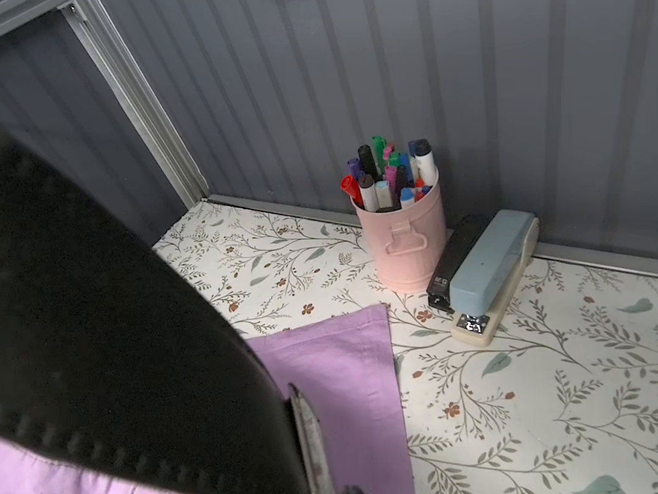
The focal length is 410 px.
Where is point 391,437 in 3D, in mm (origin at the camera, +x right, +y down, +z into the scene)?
(56, 161, 359)

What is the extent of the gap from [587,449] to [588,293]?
0.147m

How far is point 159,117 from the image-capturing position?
768 mm

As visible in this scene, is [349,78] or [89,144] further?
[89,144]

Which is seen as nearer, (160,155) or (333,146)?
(333,146)

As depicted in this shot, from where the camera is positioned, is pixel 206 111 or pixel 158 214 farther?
pixel 158 214

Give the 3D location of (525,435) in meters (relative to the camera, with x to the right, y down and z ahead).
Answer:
(0.160, 0.145, 0.329)

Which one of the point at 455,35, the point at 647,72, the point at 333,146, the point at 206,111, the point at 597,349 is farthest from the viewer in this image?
the point at 206,111

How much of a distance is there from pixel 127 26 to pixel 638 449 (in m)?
0.802

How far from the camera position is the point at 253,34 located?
533mm

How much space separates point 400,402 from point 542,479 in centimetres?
12.6

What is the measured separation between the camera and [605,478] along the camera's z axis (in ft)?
0.957

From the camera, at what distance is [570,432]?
12.56 inches

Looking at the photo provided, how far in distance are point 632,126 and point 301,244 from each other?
0.396 meters

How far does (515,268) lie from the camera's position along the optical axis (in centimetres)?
41.8

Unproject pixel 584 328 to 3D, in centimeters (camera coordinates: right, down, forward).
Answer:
(23.4, 7.0, 37.5)

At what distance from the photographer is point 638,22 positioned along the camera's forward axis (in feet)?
1.046

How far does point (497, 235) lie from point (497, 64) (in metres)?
0.148

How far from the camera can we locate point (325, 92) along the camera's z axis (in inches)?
20.72

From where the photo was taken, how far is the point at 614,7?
1.054 feet

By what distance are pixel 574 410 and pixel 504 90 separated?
0.275m

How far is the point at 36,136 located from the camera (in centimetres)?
64.5

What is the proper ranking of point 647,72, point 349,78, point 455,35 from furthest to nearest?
1. point 349,78
2. point 455,35
3. point 647,72
